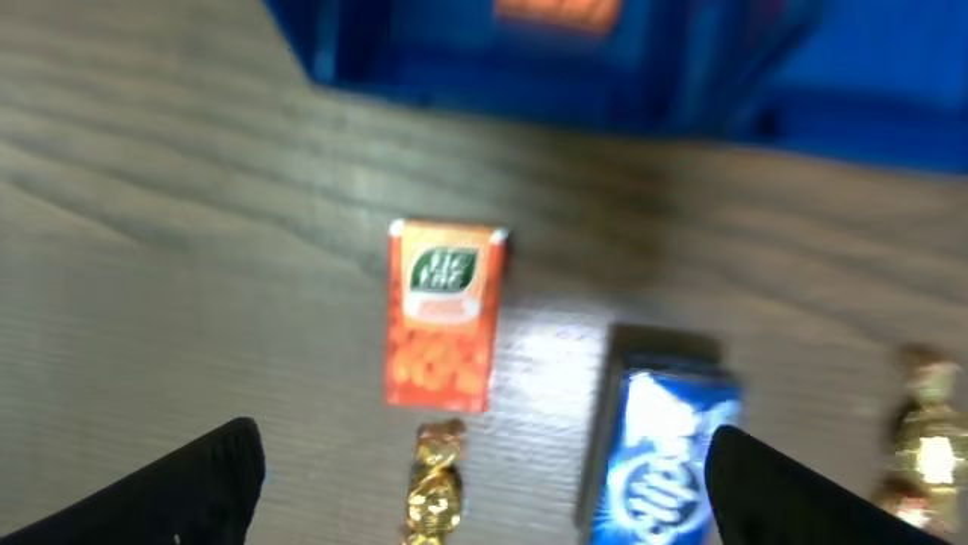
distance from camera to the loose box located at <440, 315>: 0.17 metres
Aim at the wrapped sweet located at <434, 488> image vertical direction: Down
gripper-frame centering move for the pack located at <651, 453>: 0.05 metres to the right and 0.05 metres down
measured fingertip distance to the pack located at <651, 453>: 0.09 metres
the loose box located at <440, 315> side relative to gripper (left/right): Left
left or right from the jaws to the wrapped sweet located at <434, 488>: Left
